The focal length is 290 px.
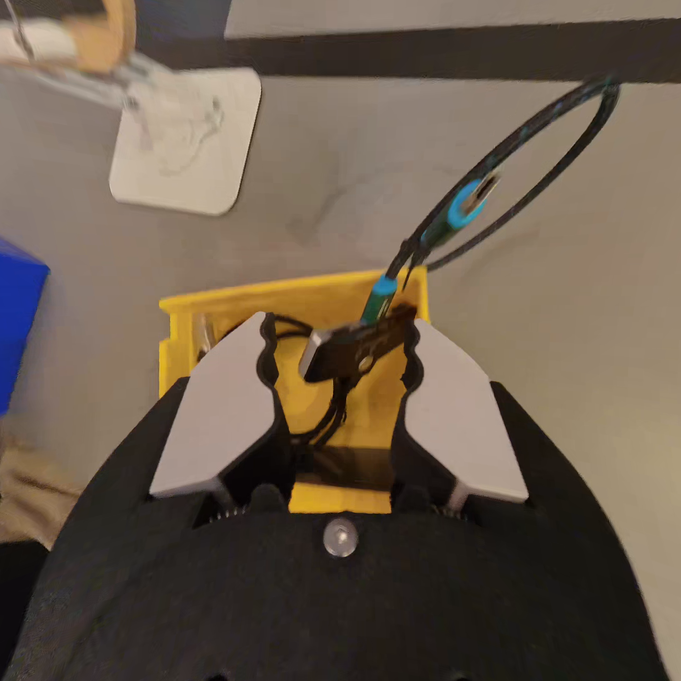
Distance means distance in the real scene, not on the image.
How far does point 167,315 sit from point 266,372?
0.341 metres

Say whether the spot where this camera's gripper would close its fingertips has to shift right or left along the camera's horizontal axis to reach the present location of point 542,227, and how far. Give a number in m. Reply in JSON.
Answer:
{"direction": "right", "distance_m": 0.167}

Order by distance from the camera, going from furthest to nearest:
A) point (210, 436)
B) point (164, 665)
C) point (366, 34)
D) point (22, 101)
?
point (22, 101)
point (366, 34)
point (210, 436)
point (164, 665)

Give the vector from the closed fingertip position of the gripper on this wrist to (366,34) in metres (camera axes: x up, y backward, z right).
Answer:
(0.301, -0.148, 0.026)

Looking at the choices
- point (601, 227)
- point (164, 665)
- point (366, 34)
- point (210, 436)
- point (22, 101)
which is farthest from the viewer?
point (22, 101)

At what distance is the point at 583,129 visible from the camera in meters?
0.229

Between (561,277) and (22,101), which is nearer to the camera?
(561,277)

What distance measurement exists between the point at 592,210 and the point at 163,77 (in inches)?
15.49

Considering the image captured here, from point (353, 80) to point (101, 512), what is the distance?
38.9 cm

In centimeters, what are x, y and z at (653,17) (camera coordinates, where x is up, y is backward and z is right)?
(24.4, -21.6, 23.7)

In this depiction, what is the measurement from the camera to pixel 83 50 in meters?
0.183

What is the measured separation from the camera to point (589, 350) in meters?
0.223

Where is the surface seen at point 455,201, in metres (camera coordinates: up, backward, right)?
(0.051, -0.105, 0.042)

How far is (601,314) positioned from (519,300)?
2.21 inches

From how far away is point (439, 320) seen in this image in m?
0.261

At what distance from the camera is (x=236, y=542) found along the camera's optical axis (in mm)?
48

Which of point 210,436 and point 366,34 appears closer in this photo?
point 210,436

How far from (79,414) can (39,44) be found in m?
0.429

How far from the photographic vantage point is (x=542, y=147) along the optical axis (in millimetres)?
238

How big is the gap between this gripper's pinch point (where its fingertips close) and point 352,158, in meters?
0.232

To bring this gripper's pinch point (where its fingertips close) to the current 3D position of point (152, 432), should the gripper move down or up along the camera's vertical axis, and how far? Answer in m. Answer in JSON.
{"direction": "down", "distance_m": 0.033}

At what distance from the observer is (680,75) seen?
210 millimetres

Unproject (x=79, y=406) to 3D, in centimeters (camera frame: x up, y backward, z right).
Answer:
(-9.7, -42.1, -38.4)

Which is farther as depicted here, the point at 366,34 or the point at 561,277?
the point at 366,34

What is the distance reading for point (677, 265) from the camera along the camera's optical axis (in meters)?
0.208

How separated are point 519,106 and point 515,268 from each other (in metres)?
0.139

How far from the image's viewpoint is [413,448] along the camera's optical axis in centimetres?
6.9
